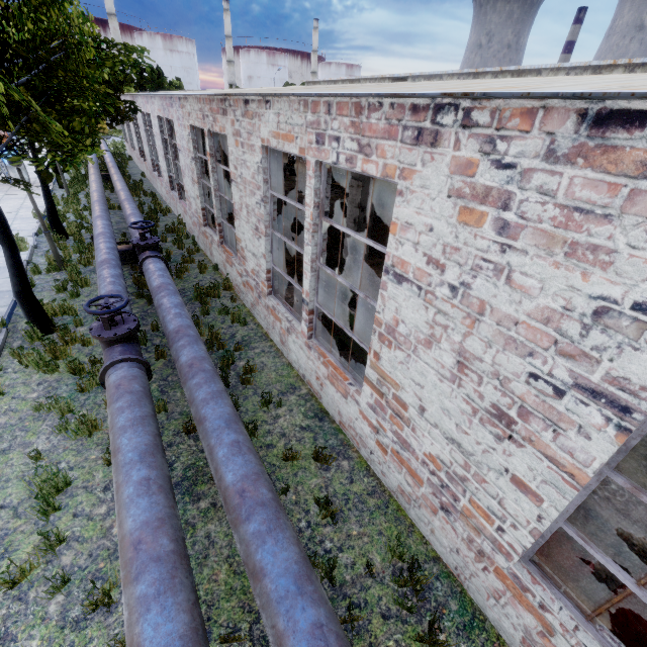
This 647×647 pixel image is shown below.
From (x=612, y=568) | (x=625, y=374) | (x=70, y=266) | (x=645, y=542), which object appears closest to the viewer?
(x=625, y=374)

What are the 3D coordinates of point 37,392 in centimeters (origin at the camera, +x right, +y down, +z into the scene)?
(-549, 133, 621)

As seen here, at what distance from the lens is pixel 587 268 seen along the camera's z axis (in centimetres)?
215

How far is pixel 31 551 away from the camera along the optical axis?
407 cm

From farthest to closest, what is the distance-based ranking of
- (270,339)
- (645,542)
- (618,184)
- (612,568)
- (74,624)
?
(270,339) → (645,542) → (74,624) → (612,568) → (618,184)

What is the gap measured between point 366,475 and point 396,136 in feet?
15.6

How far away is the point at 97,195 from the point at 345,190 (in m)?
14.2

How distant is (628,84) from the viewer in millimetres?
2293

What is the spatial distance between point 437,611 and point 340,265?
33.1 feet

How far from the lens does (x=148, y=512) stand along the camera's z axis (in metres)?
3.33

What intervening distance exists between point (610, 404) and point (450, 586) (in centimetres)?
329

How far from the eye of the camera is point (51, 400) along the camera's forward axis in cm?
607

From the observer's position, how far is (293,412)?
6.19 metres

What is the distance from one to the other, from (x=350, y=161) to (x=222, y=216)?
6929 millimetres

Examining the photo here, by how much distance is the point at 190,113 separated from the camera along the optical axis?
9.54 m

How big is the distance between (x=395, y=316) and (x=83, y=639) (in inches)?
192

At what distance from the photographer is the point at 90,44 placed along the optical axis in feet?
15.4

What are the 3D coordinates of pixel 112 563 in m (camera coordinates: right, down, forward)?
(-2.62, 2.98, 4.02)

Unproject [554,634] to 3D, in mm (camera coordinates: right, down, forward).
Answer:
(2185, 2941, 3061)

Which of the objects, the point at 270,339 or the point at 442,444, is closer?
the point at 442,444

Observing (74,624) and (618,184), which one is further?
(74,624)

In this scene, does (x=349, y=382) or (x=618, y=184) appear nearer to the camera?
(x=618, y=184)

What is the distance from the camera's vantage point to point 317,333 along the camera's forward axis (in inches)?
250
